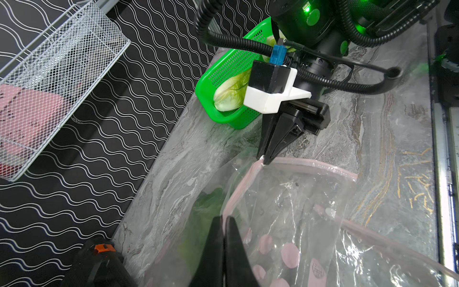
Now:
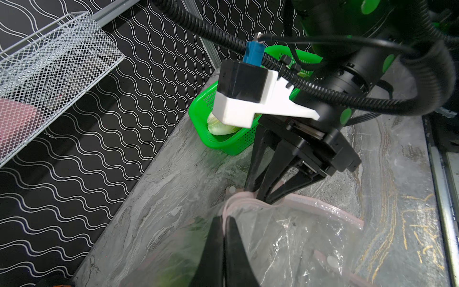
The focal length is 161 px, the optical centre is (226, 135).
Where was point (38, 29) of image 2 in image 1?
[50, 22]
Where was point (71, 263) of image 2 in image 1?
[108, 228]
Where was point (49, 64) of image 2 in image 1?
[65, 56]
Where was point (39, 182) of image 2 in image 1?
[73, 162]
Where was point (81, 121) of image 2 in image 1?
[99, 107]
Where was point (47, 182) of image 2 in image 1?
[79, 162]
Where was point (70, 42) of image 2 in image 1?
[80, 32]
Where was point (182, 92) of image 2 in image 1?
[188, 74]
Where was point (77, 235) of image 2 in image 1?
[110, 206]
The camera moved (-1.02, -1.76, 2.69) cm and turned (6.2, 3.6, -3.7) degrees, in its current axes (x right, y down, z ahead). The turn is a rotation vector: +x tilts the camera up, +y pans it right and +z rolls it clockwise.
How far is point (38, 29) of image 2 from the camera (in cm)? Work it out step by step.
Match in image 1: (50, 22)
Lens distortion: small, but non-square pixels can throw off triangulation
Depth by eye ≈ 37.2 cm
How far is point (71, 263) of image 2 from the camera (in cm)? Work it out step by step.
Match in image 1: (108, 228)
Lens distortion: small, but non-square pixels can throw off triangulation
Depth by eye ≈ 46.9 cm
